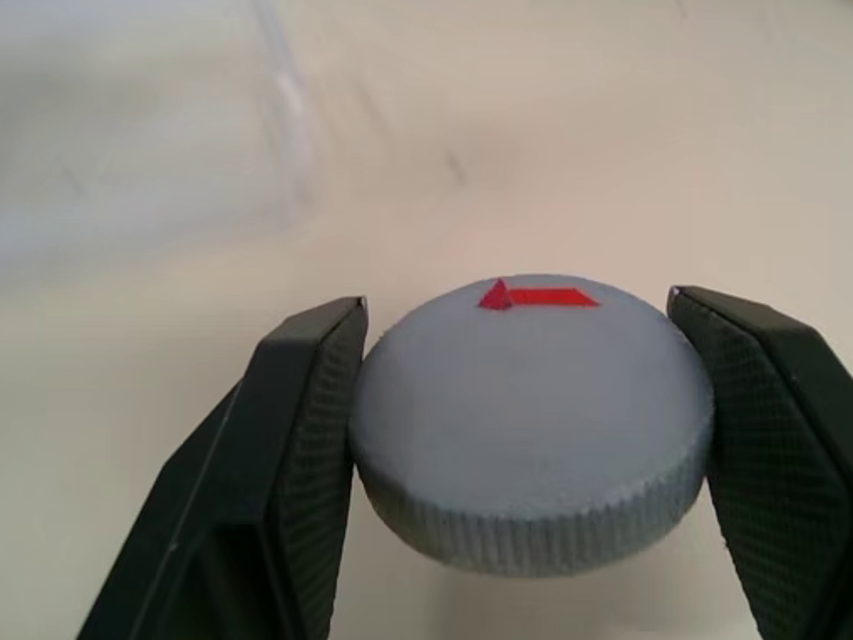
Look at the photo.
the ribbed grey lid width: 1.7 inches
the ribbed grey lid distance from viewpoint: 2.9 inches
